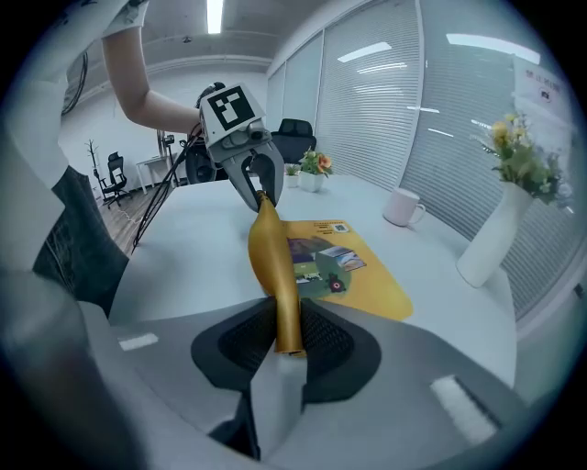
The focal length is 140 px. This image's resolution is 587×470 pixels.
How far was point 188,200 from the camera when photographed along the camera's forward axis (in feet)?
1.212

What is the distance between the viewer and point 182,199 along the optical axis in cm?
37.3

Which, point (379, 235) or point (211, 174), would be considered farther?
point (211, 174)

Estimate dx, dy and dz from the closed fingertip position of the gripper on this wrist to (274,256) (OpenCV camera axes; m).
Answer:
(-0.011, -0.029, 0.025)

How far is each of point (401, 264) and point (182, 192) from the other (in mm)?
673

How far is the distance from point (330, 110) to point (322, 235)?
4.684 ft

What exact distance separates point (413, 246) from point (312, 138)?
4.687 ft

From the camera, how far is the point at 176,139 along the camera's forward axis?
6.818ft

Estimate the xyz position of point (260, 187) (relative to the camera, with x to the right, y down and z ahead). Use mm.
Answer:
(-120, -159, 487)

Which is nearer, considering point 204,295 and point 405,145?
point 204,295

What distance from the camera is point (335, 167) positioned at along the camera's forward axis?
4.013 feet

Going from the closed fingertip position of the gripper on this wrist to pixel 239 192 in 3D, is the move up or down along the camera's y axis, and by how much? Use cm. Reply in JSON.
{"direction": "up", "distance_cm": 11.4}

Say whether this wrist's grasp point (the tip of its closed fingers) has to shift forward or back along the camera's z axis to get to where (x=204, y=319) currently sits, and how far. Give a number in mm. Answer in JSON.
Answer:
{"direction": "back", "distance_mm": 48}

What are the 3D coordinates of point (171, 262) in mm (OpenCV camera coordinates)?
(-197, 52, 182)

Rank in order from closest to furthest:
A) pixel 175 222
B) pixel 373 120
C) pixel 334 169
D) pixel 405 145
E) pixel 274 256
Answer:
1. pixel 274 256
2. pixel 175 222
3. pixel 405 145
4. pixel 373 120
5. pixel 334 169

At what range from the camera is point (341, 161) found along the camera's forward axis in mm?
1134

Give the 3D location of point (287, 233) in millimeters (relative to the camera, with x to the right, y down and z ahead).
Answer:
(-11, 5, 275)

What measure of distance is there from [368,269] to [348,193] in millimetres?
400

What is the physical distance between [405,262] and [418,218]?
33.7cm

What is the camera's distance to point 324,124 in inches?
46.88

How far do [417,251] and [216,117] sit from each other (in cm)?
45.4

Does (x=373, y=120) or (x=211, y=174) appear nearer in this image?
(x=373, y=120)

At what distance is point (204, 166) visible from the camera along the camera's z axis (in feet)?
3.843

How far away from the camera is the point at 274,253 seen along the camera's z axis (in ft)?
0.441

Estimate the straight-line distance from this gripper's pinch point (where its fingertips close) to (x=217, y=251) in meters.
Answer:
0.163

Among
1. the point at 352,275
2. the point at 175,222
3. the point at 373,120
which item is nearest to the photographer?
the point at 352,275

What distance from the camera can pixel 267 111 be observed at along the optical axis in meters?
2.472
